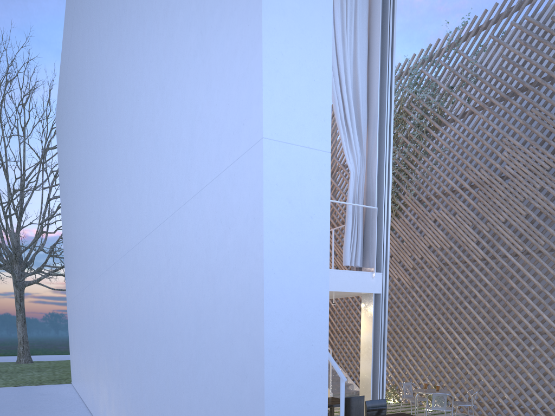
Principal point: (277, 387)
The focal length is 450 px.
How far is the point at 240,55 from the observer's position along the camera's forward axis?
3.64ft

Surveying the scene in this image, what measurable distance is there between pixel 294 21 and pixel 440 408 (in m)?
3.53

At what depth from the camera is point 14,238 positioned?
483 inches

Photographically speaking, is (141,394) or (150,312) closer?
(150,312)

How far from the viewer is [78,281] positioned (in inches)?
213

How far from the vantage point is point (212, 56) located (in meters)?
1.27

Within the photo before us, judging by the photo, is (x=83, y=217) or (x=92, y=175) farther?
(x=83, y=217)

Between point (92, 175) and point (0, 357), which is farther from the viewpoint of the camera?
point (0, 357)

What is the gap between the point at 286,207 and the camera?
108 cm

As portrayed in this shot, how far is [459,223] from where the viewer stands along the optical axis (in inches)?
192

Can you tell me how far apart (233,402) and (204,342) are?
0.30 metres

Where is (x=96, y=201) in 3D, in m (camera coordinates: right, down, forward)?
(-1.45, -1.49, 3.57)

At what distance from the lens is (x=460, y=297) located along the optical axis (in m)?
4.93

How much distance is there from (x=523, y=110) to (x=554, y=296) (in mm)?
2080

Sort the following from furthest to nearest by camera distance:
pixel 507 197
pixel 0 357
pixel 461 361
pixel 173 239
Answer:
pixel 0 357, pixel 461 361, pixel 507 197, pixel 173 239

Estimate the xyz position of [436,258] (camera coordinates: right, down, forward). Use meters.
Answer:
(1.83, -1.49, 5.15)

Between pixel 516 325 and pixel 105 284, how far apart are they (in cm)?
385

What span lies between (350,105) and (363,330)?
5.66 feet

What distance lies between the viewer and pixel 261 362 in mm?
1117

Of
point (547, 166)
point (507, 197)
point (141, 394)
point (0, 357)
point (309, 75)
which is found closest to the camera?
point (309, 75)

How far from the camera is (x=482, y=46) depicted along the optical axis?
4584 millimetres

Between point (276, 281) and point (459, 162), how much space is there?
21.3 feet

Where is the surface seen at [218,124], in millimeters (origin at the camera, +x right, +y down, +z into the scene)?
(-169, -745, 1266)
